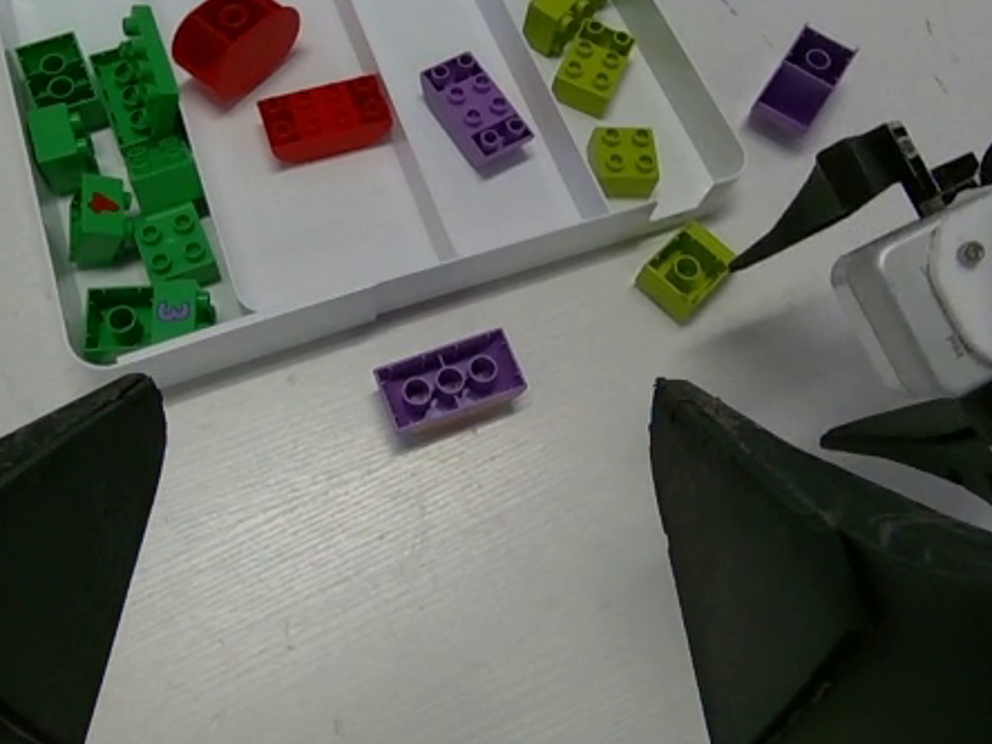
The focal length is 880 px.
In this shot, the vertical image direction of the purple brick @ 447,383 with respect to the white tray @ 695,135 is down.
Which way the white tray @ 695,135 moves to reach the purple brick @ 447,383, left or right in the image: left.
